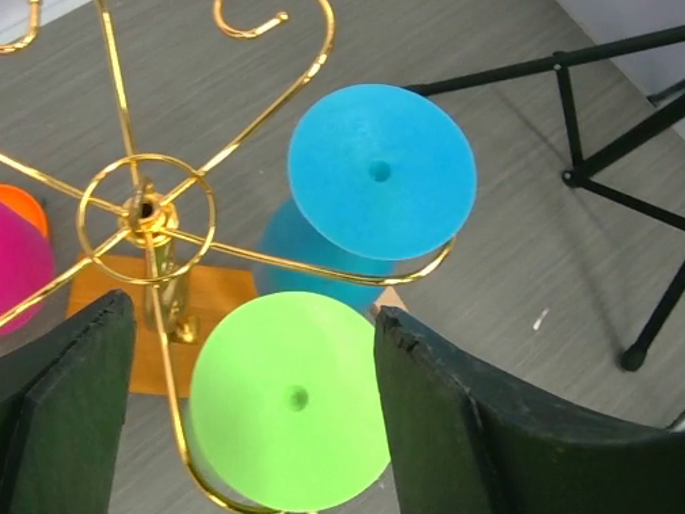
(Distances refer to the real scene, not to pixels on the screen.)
### How far from point (501, 40) is point (152, 126)?
41.1 centimeters

### Is point (152, 126) in front of point (117, 341), as seen from the camera?
no

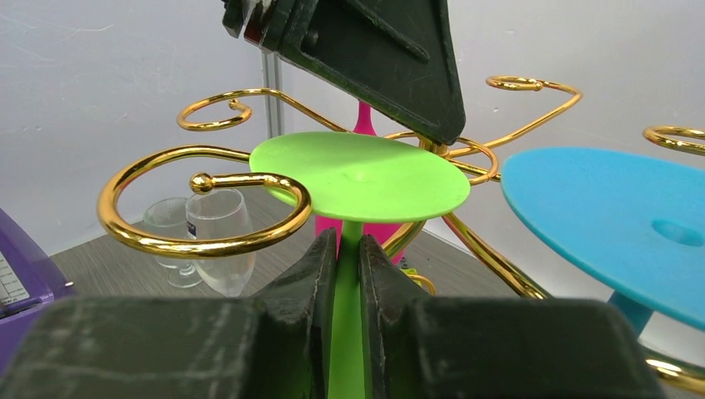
### How far from point (191, 280) is point (409, 205)?
47.7 centimeters

### Is point (256, 153) in front of point (191, 280), as seen from the camera?
yes

